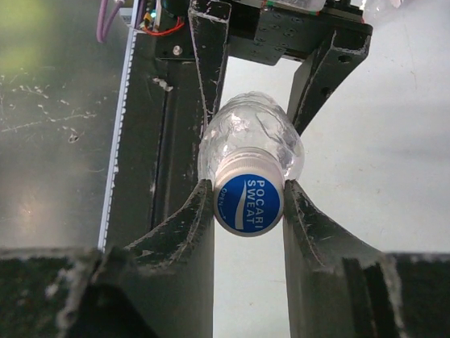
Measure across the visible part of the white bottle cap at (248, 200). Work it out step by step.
Actual size: about 3.7 cm
Endpoints: (248, 148), (248, 235)
Size in pixels = 235 - 148 = 87 px
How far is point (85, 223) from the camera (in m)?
0.468
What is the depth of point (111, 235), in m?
0.462
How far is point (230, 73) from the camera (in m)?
0.529
